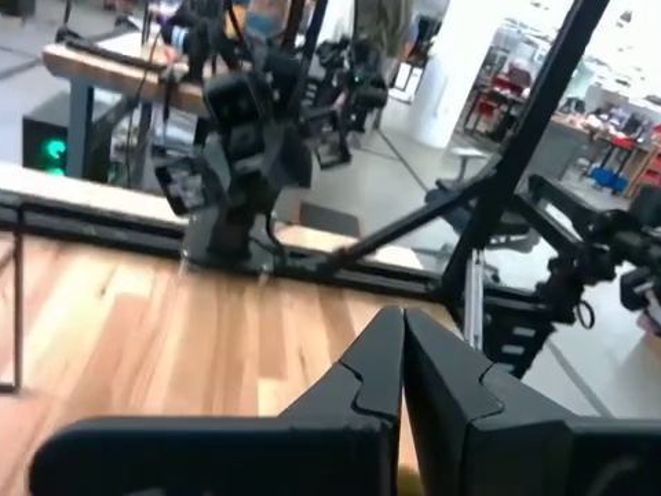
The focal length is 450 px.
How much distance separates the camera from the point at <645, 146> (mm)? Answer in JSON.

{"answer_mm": 3885}

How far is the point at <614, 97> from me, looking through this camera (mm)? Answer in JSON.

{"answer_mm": 3845}

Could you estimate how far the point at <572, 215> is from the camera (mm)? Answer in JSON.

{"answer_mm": 816}

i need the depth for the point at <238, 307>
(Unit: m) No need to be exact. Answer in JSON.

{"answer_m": 0.60}

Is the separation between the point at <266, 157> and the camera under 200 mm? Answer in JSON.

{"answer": false}

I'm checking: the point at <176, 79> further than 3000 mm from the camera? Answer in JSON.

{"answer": false}

